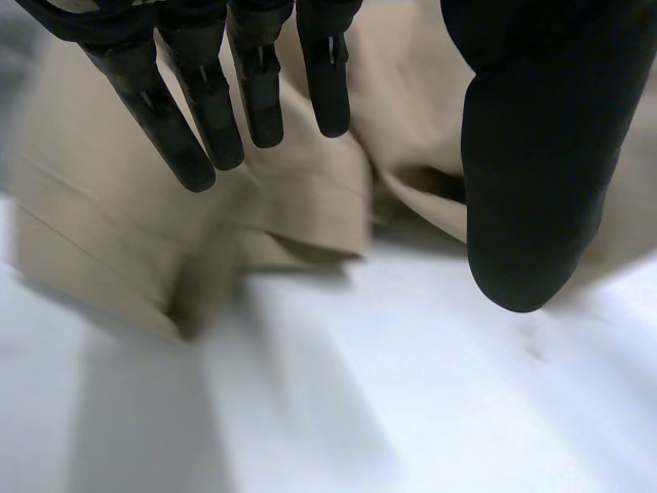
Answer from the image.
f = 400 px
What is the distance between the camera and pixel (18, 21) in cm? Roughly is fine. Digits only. 36
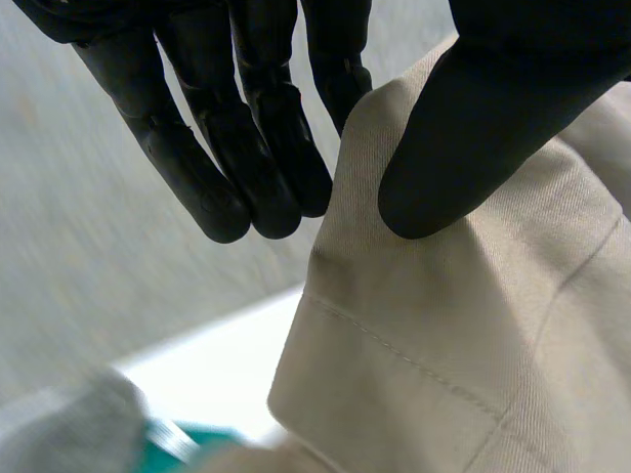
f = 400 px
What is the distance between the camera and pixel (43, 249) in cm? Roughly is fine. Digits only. 59
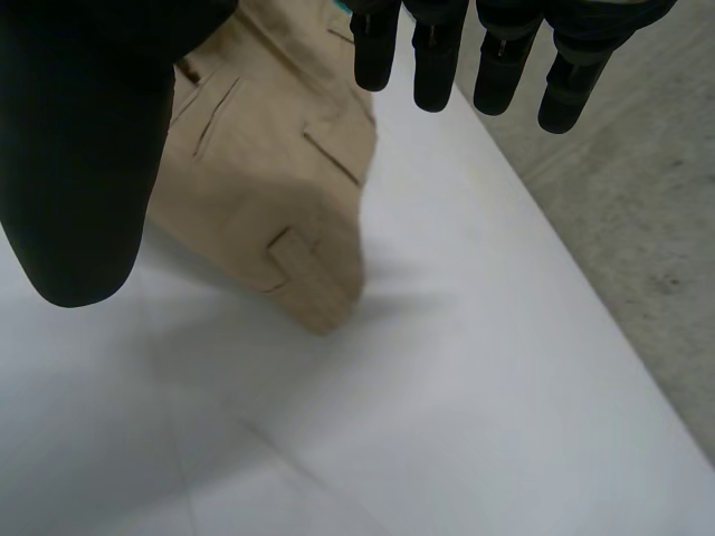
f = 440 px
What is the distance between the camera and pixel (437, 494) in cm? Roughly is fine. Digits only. 20
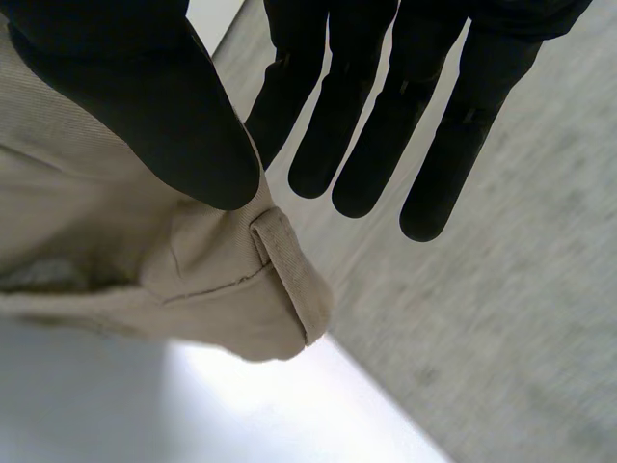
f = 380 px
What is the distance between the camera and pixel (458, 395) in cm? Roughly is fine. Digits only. 55
